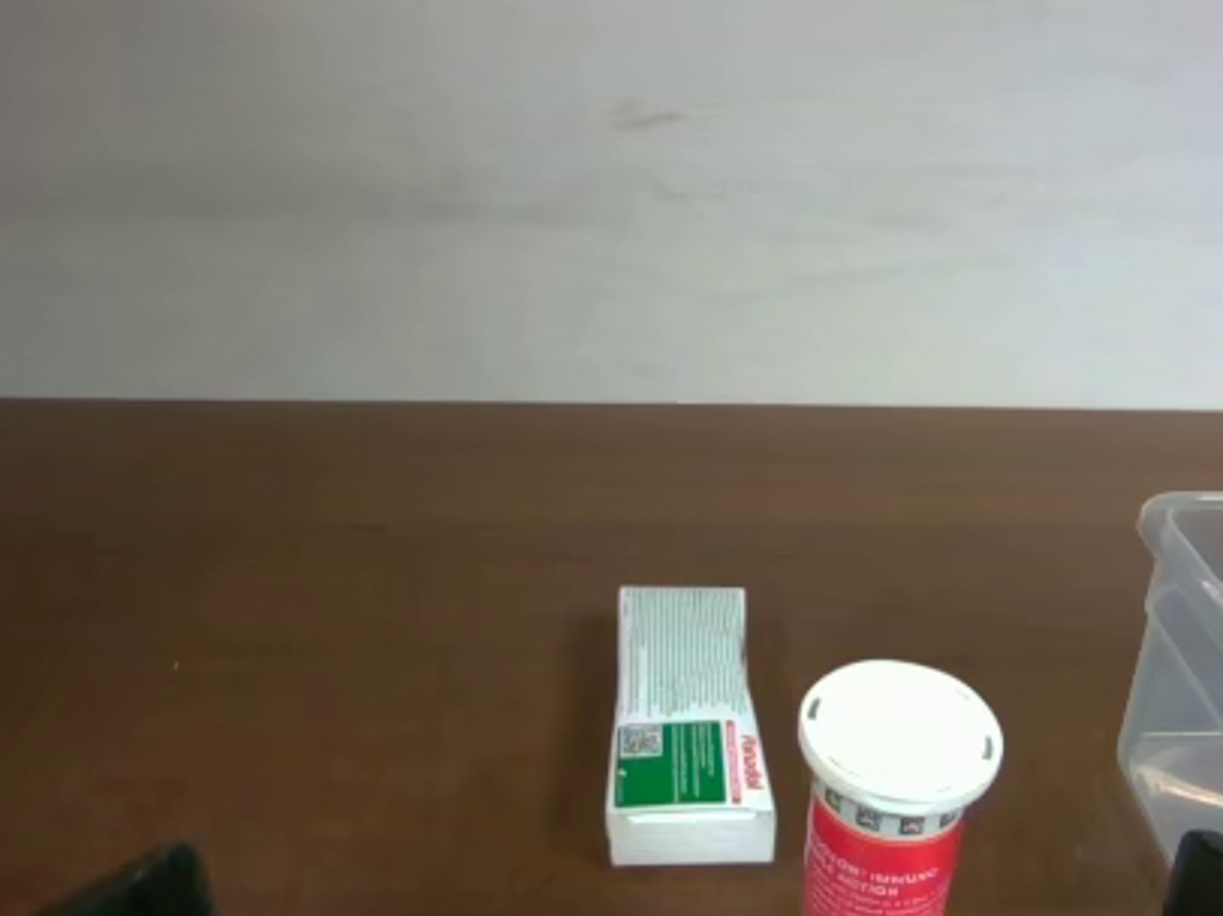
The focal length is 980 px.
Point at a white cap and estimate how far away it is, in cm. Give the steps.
Position in the image: (899, 733)
Edge pixels: (803, 714), (999, 763)
Size in the image = √((999 − 803)² + (763 − 714)²) = 202 px
Physical size ≈ 3.3 cm
Distance = focal length × physical size ÷ size in the image = 980 × 3.3 ÷ 202 = 16.0 cm
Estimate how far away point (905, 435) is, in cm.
58.9
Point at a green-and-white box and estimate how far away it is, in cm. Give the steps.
Position in the image: (691, 809)
Edge pixels: (616, 726), (754, 726)
Size in the image = 754 − 616 = 138 px
Physical size ≈ 4.5 cm
Distance = focal length × physical size ÷ size in the image = 980 × 4.5 ÷ 138 = 32.0 cm
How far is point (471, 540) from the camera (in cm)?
48.0
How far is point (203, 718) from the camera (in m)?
0.37
